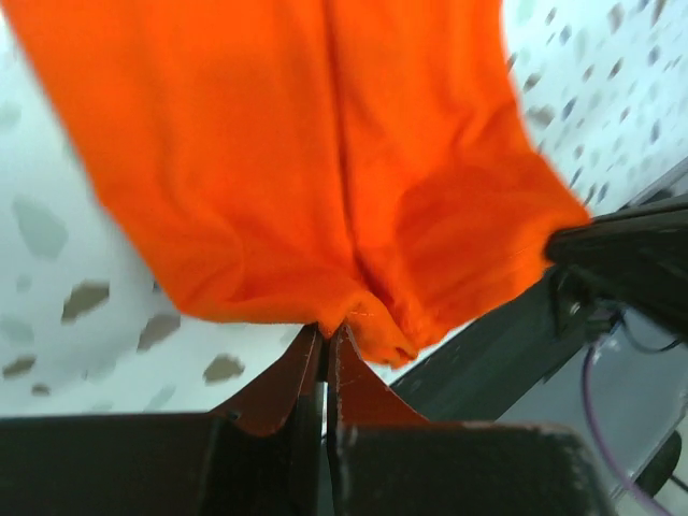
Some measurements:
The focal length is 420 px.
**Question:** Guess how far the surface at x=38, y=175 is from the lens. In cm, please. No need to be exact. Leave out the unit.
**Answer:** 14

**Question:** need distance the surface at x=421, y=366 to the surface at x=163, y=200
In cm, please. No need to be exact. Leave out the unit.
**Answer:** 20

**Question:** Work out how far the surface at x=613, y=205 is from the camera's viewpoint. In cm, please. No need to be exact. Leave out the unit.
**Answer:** 38

